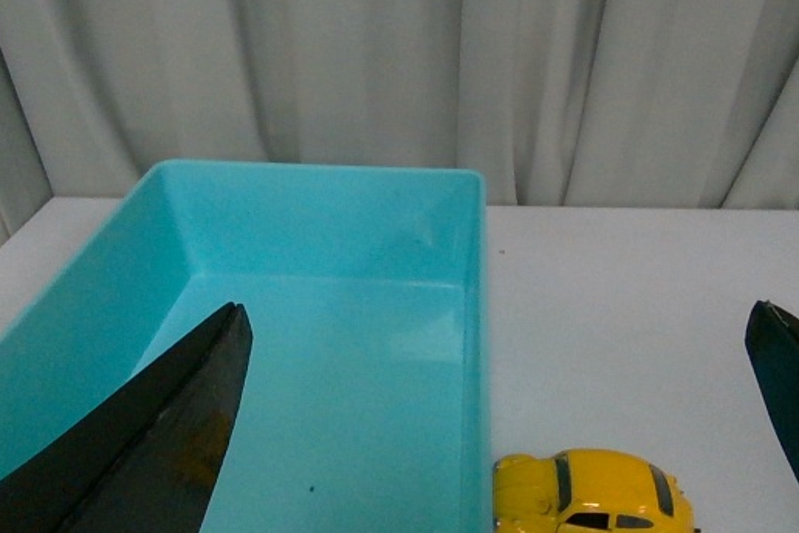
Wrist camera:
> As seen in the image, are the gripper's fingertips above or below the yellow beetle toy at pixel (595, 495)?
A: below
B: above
B
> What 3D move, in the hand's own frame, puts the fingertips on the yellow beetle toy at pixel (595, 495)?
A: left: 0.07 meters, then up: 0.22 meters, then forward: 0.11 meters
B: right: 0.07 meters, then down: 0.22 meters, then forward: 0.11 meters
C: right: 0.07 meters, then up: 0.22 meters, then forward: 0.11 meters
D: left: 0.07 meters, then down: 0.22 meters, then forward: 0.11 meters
B
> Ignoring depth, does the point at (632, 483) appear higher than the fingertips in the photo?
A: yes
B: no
B
